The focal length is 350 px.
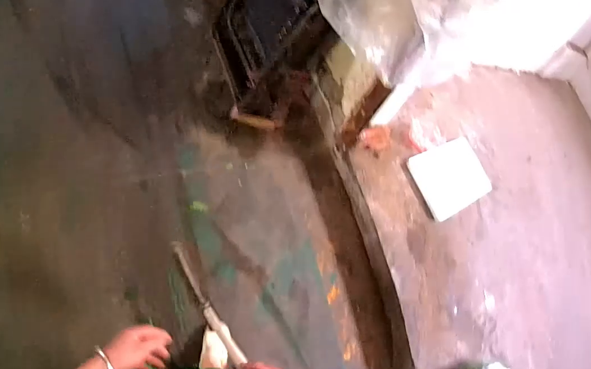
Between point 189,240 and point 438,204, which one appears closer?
point 189,240

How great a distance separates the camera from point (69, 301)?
1.078m

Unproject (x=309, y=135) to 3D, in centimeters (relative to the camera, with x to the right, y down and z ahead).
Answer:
(6.8, -22.8, 160.7)

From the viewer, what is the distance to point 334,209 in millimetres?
1498

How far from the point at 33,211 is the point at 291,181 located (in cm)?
113.8

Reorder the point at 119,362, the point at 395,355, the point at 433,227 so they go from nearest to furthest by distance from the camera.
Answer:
1. the point at 119,362
2. the point at 395,355
3. the point at 433,227

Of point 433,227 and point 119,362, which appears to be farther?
point 433,227

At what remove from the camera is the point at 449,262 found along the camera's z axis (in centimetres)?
144.8

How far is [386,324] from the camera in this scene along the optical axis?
1.323 metres

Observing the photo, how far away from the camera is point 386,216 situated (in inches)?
56.36

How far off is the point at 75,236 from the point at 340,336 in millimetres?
1149

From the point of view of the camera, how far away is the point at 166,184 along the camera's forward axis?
1.343 meters

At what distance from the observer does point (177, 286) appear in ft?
4.021

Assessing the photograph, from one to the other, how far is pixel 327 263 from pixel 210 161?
65.7cm

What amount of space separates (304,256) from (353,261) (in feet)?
0.705

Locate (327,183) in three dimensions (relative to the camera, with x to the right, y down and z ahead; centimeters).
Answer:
(14.5, -0.4, 153.9)

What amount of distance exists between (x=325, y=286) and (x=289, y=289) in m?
0.159

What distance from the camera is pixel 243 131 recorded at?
154.0 centimetres

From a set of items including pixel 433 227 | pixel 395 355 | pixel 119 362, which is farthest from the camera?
pixel 433 227

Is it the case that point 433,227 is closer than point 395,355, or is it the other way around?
point 395,355

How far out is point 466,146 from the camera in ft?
5.878

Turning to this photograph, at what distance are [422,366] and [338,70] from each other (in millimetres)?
1304

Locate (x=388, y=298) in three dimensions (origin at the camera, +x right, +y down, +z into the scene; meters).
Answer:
(0.402, 0.454, 1.345)
